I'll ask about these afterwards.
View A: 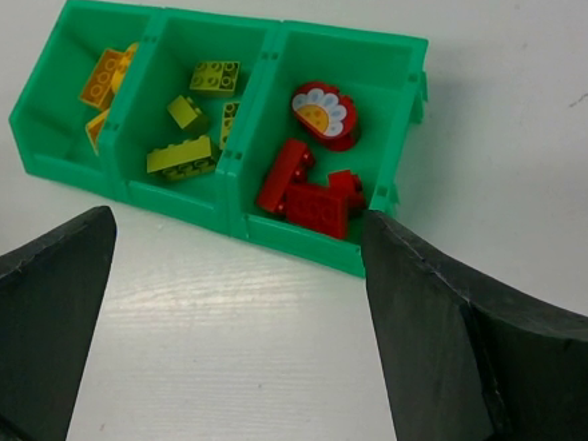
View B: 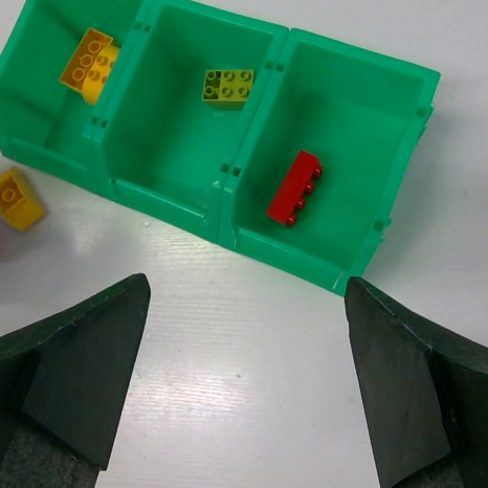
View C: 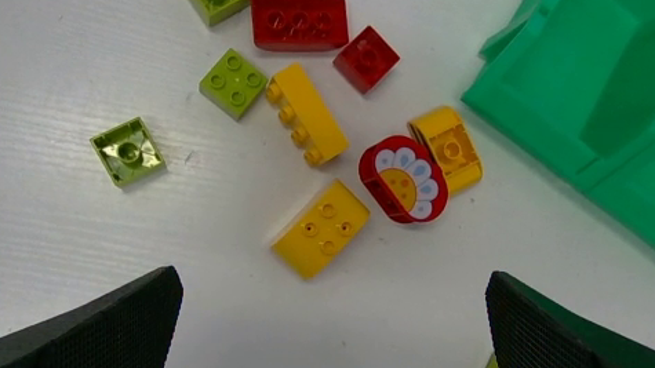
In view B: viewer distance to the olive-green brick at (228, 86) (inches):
14.8
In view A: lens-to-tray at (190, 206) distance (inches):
17.4
